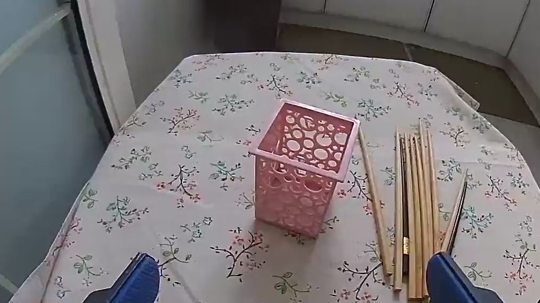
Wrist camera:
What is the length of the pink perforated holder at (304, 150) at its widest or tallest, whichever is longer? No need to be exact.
0.12 m.
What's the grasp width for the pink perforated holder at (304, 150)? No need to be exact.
0.07 m.
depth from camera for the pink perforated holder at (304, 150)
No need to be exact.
0.34 m.
